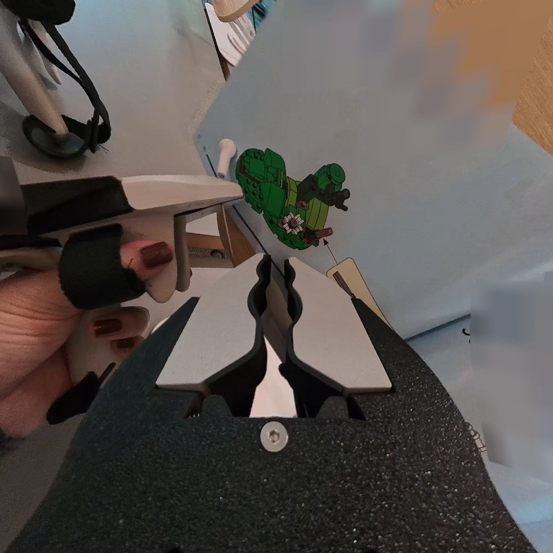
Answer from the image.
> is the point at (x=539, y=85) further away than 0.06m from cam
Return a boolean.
True
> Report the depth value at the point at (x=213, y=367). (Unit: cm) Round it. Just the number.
7
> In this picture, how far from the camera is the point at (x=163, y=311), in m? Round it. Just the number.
0.26
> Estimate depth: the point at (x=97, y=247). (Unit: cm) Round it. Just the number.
10
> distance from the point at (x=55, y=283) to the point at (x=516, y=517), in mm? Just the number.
219
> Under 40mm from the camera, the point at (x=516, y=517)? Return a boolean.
False
